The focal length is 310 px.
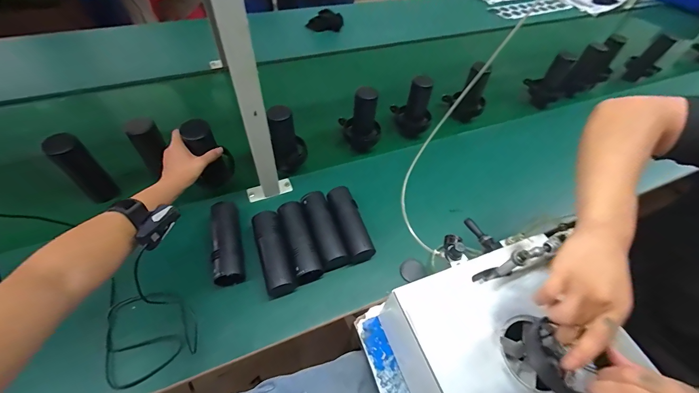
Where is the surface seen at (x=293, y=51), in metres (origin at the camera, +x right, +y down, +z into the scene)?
(-0.227, -0.583, 1.234)

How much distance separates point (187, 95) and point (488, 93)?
1436 mm

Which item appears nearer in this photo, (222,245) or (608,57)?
(222,245)

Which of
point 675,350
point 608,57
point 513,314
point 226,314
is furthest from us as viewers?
point 608,57

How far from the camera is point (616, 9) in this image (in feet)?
5.124

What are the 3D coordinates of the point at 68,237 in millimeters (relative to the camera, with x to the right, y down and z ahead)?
(-362, 52, 394)

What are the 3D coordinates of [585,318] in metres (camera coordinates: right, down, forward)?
(0.287, 0.148, 0.372)

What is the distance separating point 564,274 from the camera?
1.238 ft

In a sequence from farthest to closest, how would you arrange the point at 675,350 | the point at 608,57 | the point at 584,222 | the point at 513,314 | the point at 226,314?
1. the point at 608,57
2. the point at 675,350
3. the point at 226,314
4. the point at 513,314
5. the point at 584,222

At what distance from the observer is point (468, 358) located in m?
0.425

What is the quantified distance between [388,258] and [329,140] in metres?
0.375

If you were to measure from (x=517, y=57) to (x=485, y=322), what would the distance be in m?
1.651

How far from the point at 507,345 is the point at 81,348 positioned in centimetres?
69.8

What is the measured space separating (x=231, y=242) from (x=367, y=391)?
37.1cm

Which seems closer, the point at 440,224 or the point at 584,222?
the point at 584,222

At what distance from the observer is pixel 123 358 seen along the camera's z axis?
20.03 inches

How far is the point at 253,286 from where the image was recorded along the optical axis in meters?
0.597

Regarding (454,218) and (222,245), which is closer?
(222,245)

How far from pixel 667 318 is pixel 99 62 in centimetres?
153.5

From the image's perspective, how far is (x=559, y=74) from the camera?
953 millimetres

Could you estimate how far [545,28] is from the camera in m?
1.554

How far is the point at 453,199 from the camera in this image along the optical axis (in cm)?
86.3

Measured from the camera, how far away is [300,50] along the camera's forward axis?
1.242 meters
